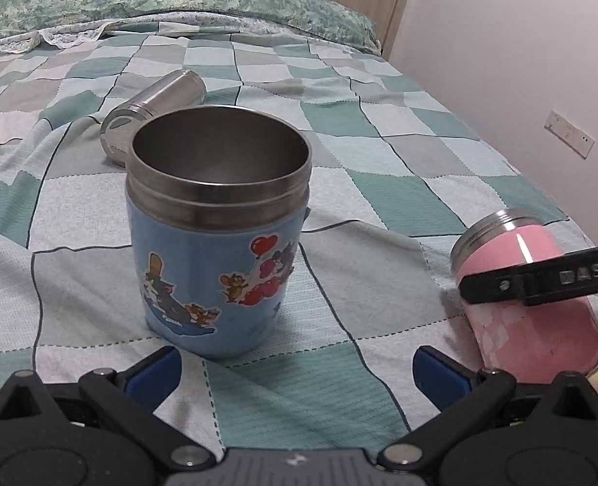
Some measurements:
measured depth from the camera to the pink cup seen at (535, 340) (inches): 6.3
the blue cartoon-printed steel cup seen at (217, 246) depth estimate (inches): 5.2
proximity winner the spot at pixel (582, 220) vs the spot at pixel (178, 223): spot at pixel (178, 223)
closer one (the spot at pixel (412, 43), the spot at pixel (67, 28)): spot at pixel (67, 28)
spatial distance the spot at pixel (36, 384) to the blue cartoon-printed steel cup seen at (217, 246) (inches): 3.1
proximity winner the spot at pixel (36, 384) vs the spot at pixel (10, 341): spot at pixel (36, 384)
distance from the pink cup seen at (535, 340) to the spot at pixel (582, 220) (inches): 55.3
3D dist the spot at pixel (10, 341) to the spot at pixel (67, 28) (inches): 33.5
